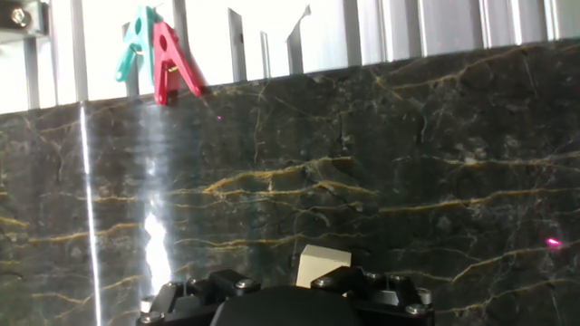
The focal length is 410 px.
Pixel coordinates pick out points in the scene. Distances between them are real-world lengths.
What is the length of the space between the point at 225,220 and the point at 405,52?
16.6 centimetres

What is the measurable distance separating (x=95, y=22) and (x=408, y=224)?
26.3cm

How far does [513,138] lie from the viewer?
258mm

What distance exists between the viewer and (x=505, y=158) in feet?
0.85

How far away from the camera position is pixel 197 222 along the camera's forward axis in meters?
0.29

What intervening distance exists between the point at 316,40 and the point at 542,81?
14.4cm

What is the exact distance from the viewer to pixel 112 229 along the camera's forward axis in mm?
295

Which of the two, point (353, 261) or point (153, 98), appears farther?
point (153, 98)

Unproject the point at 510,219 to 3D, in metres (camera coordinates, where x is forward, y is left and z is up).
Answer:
(0.257, -0.136, -0.038)

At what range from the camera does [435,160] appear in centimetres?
26.4

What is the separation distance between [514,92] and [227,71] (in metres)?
0.19

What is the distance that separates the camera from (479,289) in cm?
25.9

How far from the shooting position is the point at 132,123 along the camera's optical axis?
294mm

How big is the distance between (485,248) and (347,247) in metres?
0.09

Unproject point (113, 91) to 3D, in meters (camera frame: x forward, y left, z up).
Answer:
(0.297, 0.129, 0.049)

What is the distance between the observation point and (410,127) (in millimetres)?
267

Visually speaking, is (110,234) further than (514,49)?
Yes

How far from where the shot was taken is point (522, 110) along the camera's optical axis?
0.26 m

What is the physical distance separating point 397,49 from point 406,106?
38 mm

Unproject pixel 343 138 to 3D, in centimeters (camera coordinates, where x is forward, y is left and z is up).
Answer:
(27.3, -3.4, 1.4)
